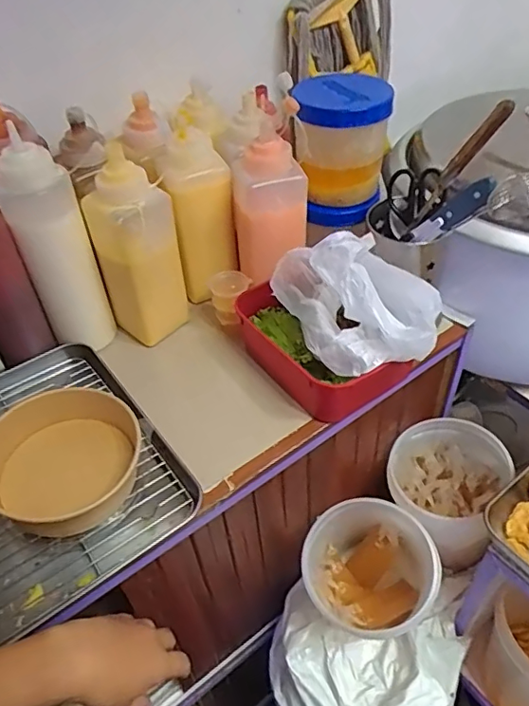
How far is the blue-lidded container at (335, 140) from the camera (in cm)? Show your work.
Endpoints: (340, 72), (340, 227)
Real size ≈ 19.1 cm
Size in pixels = 227 - 72 = 155 px
Focal length ≈ 530 px
Distance = focal length * real size / size in pixels = 530 * 19.1 / 155 = 65.3 cm
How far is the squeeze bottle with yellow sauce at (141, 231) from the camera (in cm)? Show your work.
Endpoints: (107, 144), (167, 337)
Real size ≈ 24.3 cm
Size in pixels = sqrt((167 - 107)^2 + (337 - 144)^2) = 202 px
Distance = focal length * real size / size in pixels = 530 * 24.3 / 202 = 63.8 cm
